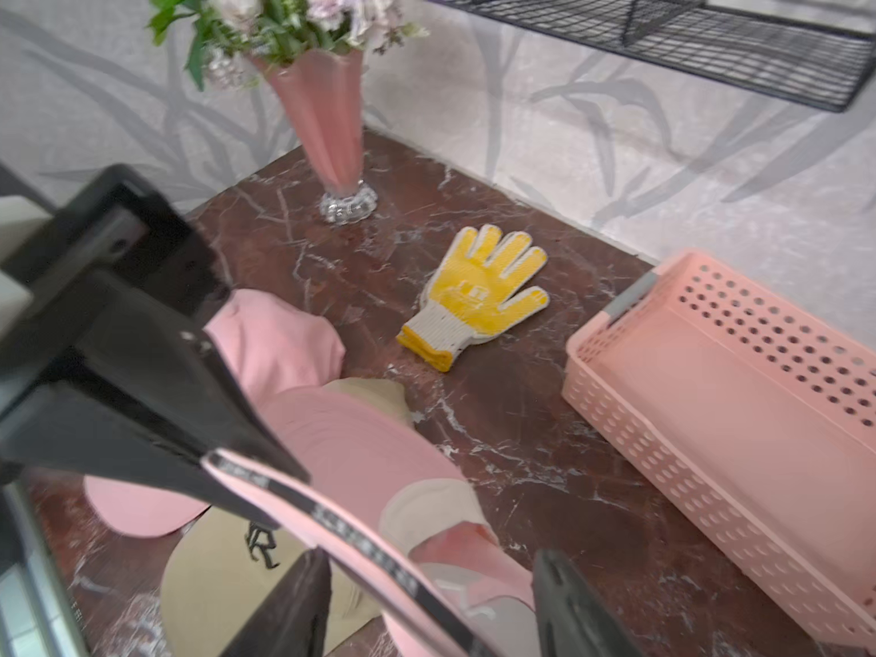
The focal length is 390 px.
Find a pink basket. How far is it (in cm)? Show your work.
Position in the image: (824, 465)
Edges: (729, 556), (856, 343)
Size in the image = sqrt((856 - 729)^2 + (556 - 343)^2) = 248 px
Real size ≈ 22.1 cm
Depth = focal length * real size / size in the image = 390 * 22.1 / 248 = 34.8 cm
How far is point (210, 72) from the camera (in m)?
0.40
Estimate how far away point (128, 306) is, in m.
0.11
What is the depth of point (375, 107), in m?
0.78
